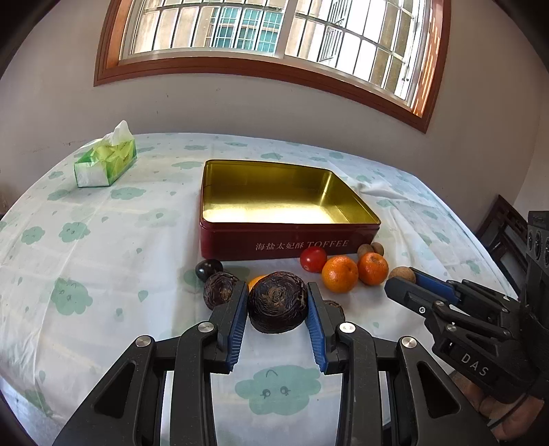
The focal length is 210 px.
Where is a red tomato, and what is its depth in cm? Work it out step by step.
Pixel: (313, 257)
Endpoints: (313, 246), (313, 272)
Span in pixels = 272 - 246 = 26 px
True span: about 2.9 cm
Distance from the camera = focal length * true span / span in pixels = 210 * 2.9 / 26 = 23.4 cm
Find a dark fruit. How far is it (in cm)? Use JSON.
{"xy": [277, 301], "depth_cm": 10.7}
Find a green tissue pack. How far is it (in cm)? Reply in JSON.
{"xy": [107, 157], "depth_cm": 28.1}
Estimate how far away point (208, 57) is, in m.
0.524
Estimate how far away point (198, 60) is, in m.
0.524
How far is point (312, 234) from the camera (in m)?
0.237
